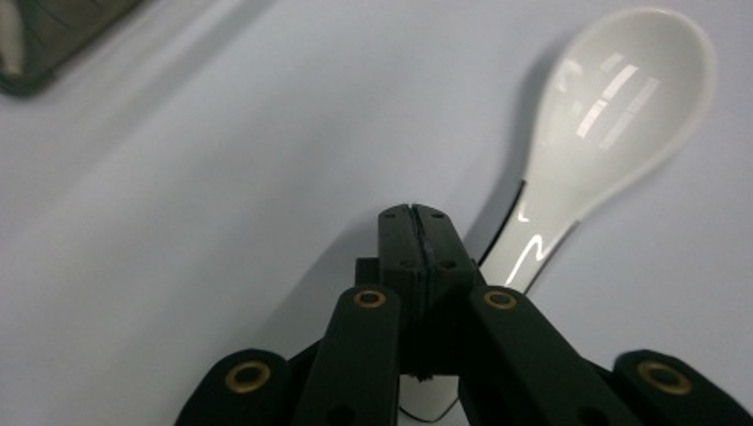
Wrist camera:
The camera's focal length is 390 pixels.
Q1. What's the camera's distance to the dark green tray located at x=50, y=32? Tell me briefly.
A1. The distance from the camera to the dark green tray located at x=50, y=32 is 11.1 cm.

